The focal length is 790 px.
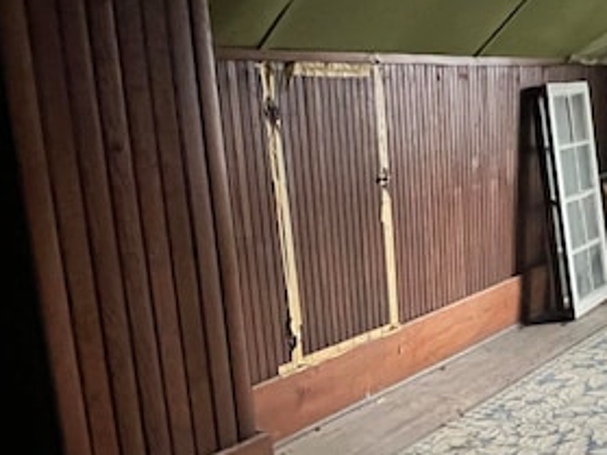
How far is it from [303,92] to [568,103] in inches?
82.9

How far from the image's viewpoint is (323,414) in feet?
10.3

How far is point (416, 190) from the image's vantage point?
360cm

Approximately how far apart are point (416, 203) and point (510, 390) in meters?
0.95

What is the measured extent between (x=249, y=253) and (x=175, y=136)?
2.50 feet

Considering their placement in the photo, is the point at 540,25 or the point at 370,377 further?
the point at 540,25

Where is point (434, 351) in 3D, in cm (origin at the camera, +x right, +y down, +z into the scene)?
(61, 59, 368)

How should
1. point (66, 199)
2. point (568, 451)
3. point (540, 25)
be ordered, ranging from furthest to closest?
1. point (540, 25)
2. point (568, 451)
3. point (66, 199)

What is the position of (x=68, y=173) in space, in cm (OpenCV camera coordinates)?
(-54, -12, 201)

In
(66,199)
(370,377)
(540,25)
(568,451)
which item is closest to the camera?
(66,199)

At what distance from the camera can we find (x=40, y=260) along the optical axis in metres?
1.97

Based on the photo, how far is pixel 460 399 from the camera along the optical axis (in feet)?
10.6

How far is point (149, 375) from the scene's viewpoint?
85.5 inches

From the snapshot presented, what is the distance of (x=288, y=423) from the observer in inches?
118

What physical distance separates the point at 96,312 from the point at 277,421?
1.11 meters

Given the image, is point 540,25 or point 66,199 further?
point 540,25

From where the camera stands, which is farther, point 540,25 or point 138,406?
point 540,25

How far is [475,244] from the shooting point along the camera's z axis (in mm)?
3986

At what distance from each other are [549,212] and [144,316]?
2824 millimetres

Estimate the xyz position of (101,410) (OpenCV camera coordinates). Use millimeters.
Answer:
(-495, 462, 2081)

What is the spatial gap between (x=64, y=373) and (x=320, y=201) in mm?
1370

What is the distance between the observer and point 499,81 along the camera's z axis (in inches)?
162

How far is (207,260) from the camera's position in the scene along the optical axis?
2275 mm
